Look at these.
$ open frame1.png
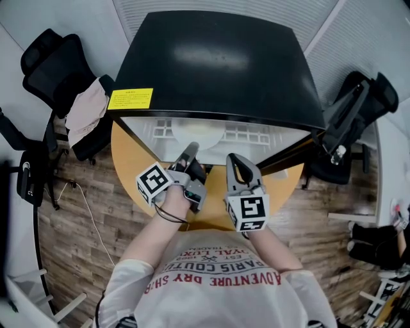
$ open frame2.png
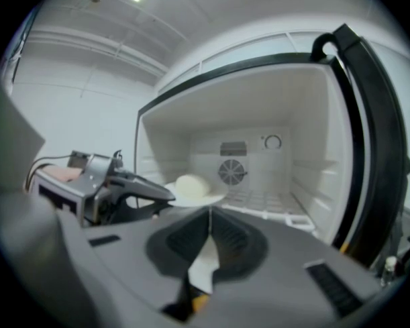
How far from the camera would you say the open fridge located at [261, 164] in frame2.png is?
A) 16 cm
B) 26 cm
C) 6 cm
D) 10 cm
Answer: B
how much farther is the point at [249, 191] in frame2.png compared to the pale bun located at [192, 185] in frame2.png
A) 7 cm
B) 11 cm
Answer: A
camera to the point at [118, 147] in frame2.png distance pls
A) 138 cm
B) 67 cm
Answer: A
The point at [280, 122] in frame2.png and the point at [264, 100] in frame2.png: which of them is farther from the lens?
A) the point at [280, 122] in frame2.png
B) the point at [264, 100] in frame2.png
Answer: A
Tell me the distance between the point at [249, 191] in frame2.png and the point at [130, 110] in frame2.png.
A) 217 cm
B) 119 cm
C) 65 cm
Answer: A
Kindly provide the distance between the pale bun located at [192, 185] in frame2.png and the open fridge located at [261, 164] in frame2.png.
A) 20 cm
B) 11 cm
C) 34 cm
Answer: A
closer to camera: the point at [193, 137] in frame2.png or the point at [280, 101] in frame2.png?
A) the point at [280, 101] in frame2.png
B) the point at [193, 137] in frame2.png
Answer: A
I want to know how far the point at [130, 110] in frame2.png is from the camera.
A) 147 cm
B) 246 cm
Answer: A
